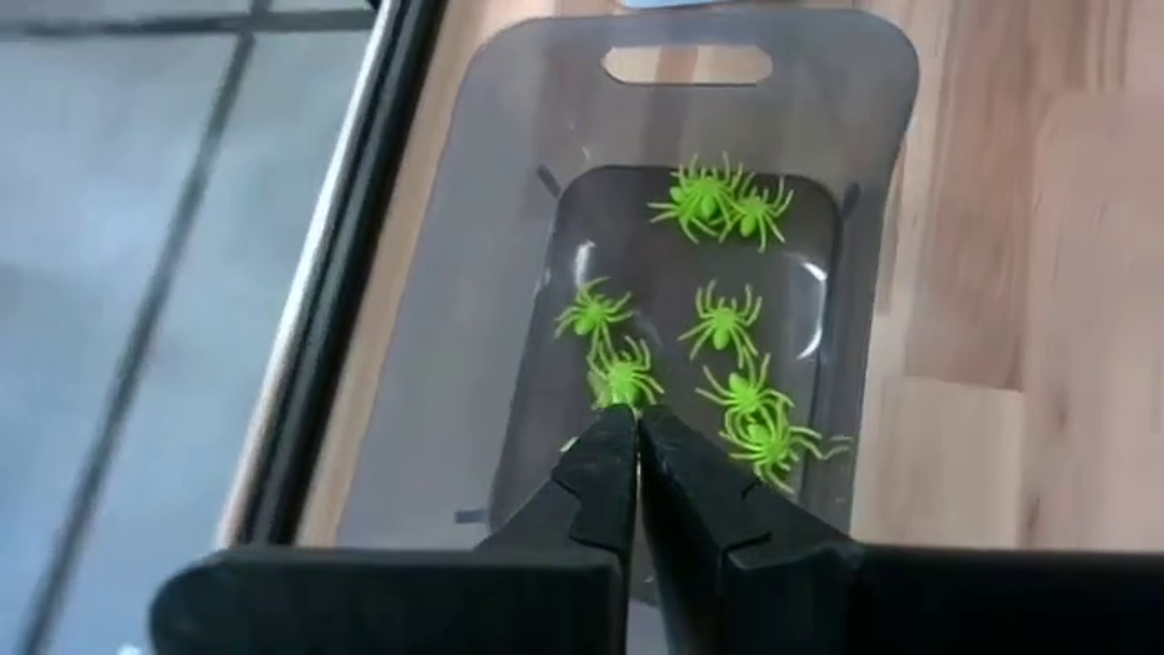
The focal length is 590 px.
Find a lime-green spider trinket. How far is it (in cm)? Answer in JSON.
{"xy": [757, 210], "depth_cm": 23.5}
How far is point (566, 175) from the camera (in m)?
0.265
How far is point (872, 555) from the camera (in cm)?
3.8
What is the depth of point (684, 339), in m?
0.233
